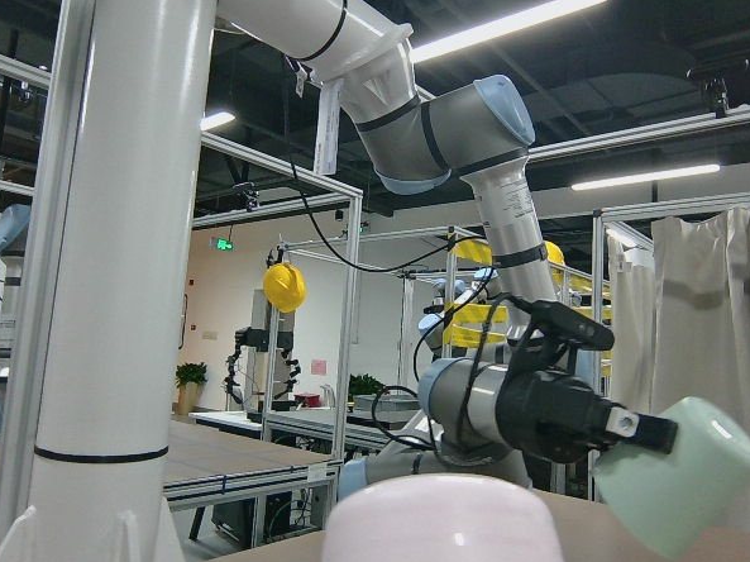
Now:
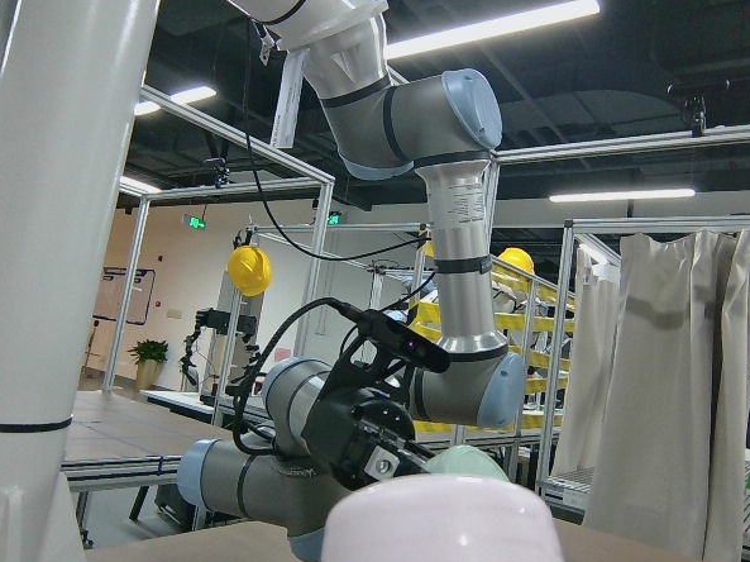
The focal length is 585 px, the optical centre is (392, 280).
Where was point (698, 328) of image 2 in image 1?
[739, 306]
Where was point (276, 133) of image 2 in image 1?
[318, 161]
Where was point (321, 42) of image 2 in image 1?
[354, 71]
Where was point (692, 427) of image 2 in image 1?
[742, 405]
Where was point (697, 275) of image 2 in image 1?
[733, 253]
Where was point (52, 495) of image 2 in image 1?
[158, 517]
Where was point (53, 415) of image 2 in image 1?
[152, 445]
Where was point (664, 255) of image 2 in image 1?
[697, 235]
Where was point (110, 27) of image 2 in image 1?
[172, 85]
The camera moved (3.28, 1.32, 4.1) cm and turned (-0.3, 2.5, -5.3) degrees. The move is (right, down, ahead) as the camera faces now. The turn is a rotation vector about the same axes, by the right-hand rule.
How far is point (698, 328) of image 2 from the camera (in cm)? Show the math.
Same point in image 1: (739, 306)
Lens distortion: small
Corrected for the turn = (739, 306) rotated by (0.3, -2.5, 5.3) degrees = (702, 332)
Disparity in x = 702 - 698 = 4 px, too small to triangulate
Depth ≈ 175.1 cm
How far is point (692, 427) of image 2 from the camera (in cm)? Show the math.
Same point in image 1: (742, 405)
Lens distortion: small
Corrected for the turn = (742, 405) rotated by (0.3, -2.5, 5.3) degrees = (695, 429)
Disparity in x = 695 - 692 = 3 px, too small to triangulate
Depth ≈ 171.0 cm
